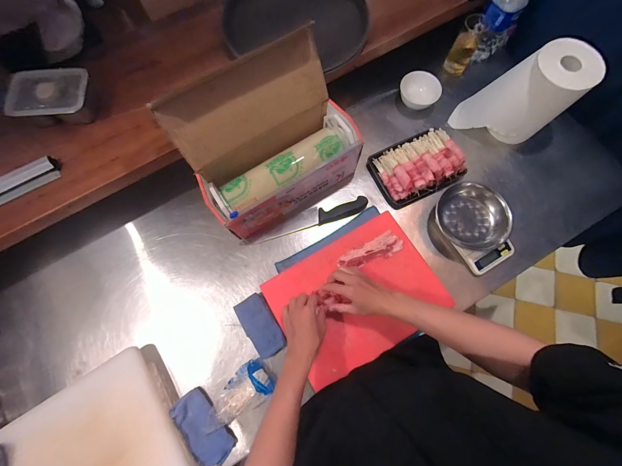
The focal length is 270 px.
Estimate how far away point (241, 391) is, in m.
0.570
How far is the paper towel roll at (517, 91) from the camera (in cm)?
68.3
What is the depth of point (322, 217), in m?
0.702
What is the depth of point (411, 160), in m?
0.678
